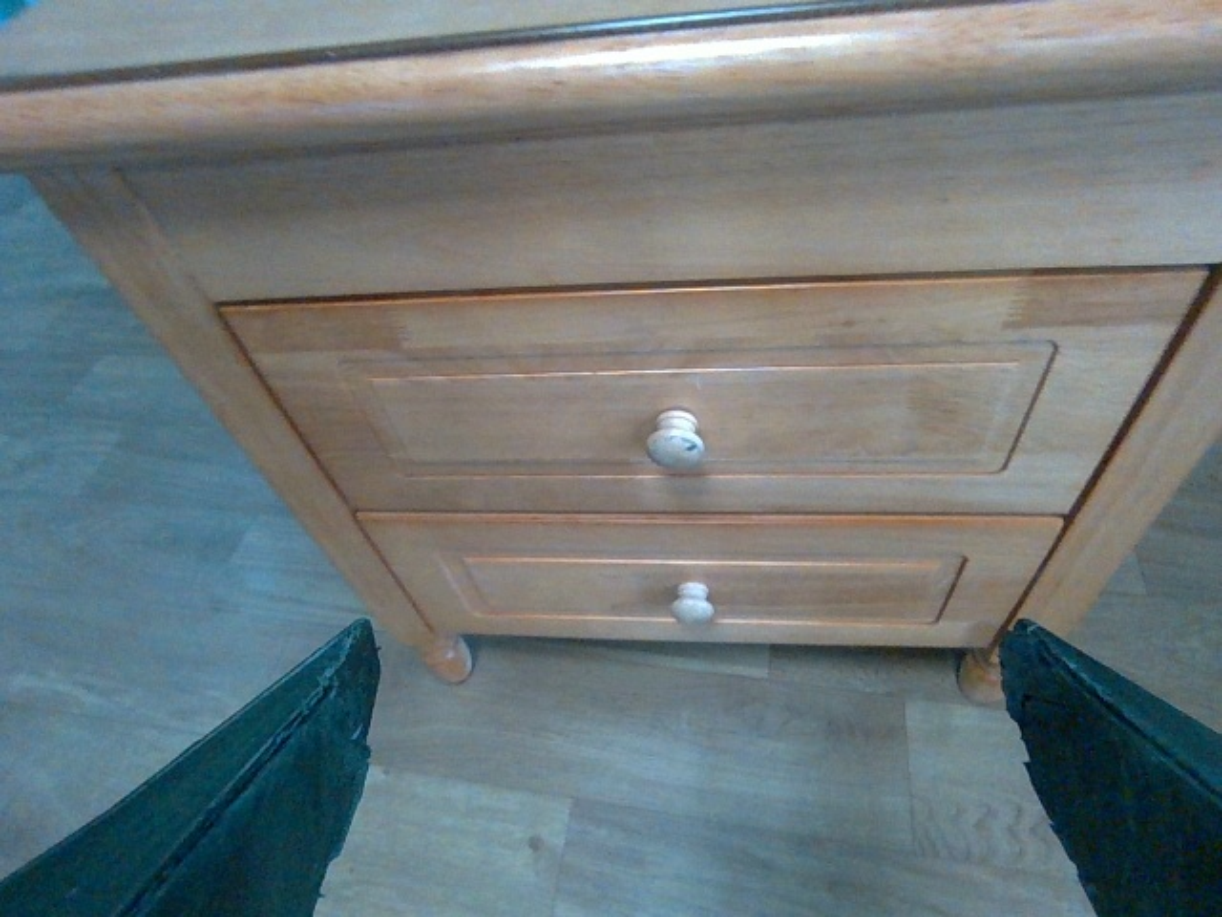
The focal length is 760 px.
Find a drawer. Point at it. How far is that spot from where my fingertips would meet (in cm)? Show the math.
Where the fingertips would meet: at (672, 638), depth ≈ 10.0 cm
Drawer: at (919, 581), depth ≈ 42.1 cm
Ahead = object depth − fingertip depth = 42.1 − 10.0 = 32.1 cm
Right of the fingertips ≈ 16.3 cm
Down from the fingertips ≈ 4.1 cm
Straight-line distance = √(ahead² + right² + down²) = √(32.1² + 16.3² + 4.1²) = 36.2 cm
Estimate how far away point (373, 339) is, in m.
0.31
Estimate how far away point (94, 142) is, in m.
0.24
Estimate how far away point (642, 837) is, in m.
0.54
